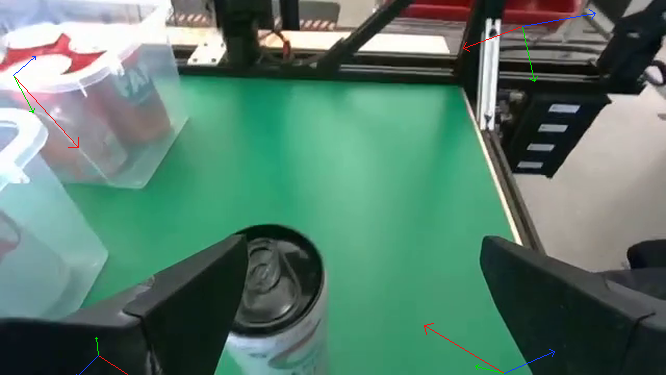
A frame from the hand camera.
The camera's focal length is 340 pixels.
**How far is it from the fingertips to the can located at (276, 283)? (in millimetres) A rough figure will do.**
50 millimeters

